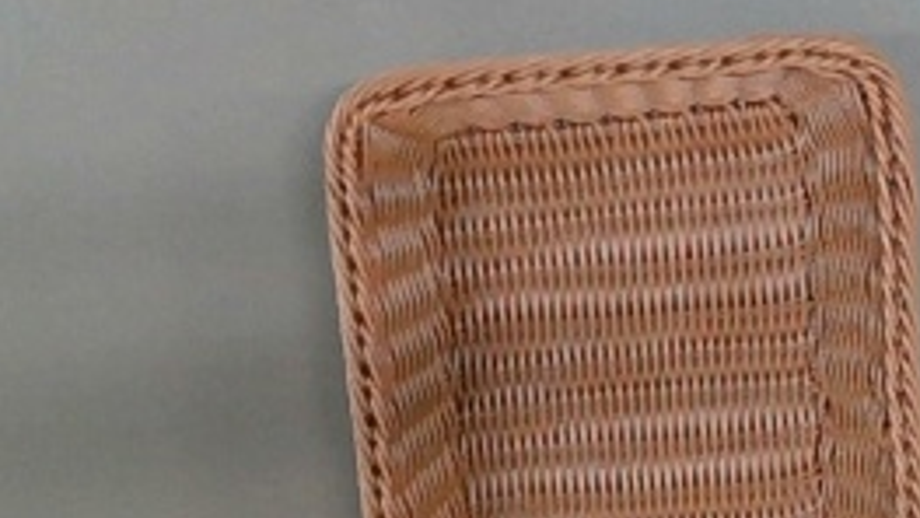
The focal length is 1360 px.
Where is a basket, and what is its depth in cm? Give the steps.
Location: (624, 271)
Edge pixels: (359, 454), (917, 409)
Size in the image = sqrt((917 - 359)^2 + (454 - 409)^2) = 560 px
Physical size ≈ 24.0 cm
Depth = focal length * physical size / size in the image = 1360 * 24.0 / 560 = 58.3 cm
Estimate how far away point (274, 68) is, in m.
0.621
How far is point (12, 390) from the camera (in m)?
0.640
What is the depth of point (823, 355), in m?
0.632
